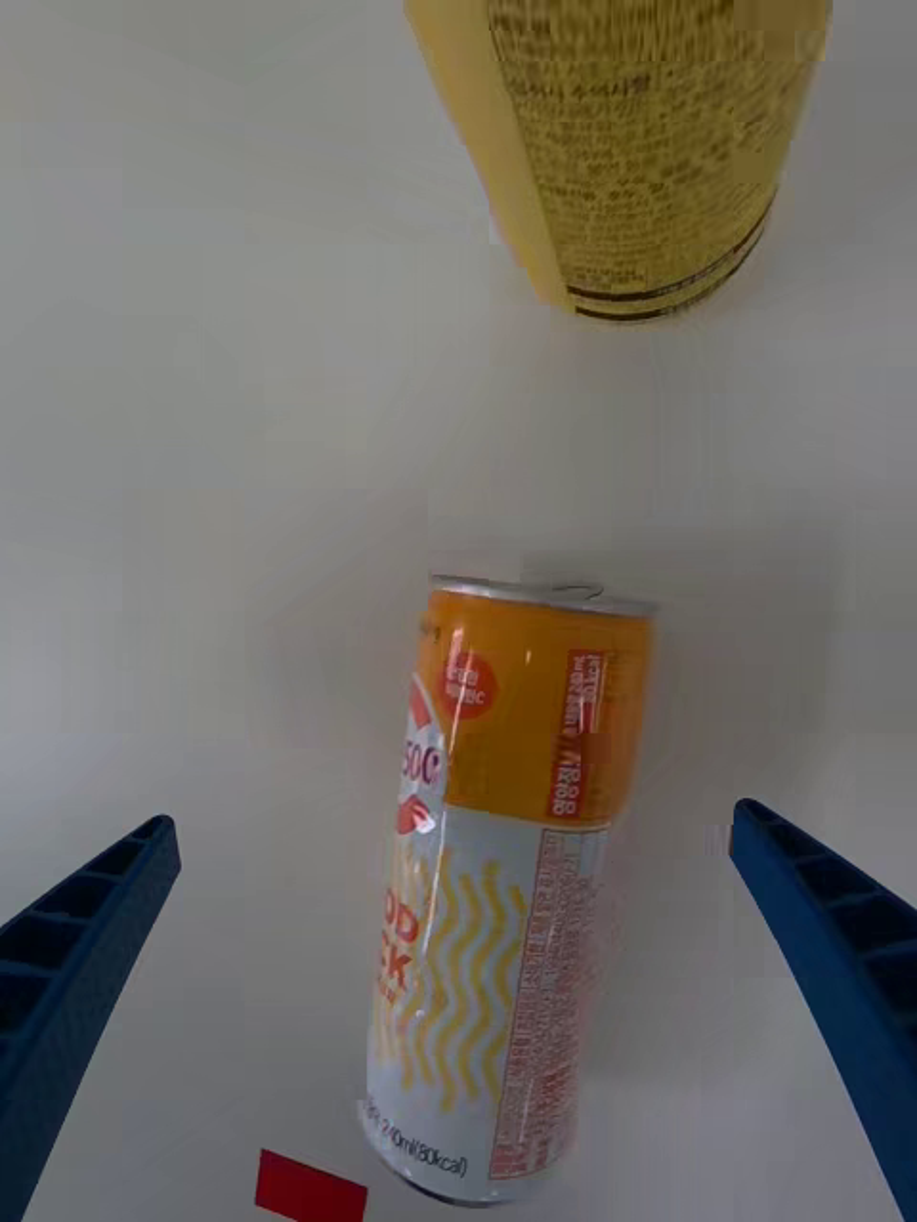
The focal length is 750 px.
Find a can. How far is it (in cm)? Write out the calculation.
Location: (520, 745)
Edges: (391, 879), (594, 904)
Size in pixels = √((594 − 391)² + (904 − 879)²) = 205 px
Real size ≈ 4.4 cm
Depth = focal length × real size / size in pixels = 750 × 4.4 / 205 = 16.1 cm
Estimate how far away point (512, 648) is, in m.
0.148
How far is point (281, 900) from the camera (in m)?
0.222
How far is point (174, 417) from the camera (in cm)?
22.2
